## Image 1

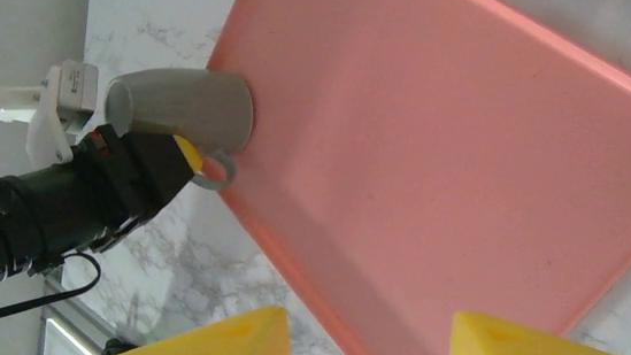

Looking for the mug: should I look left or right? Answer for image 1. left
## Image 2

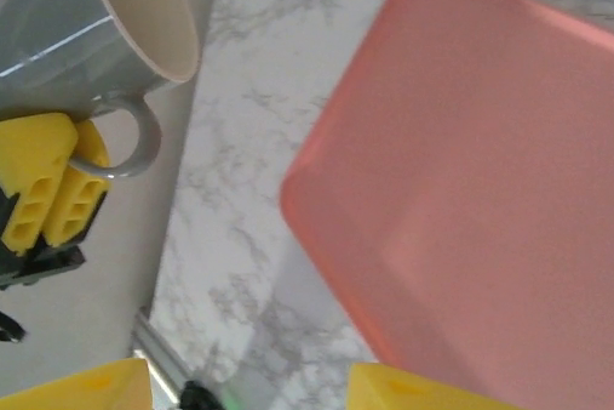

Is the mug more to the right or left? left
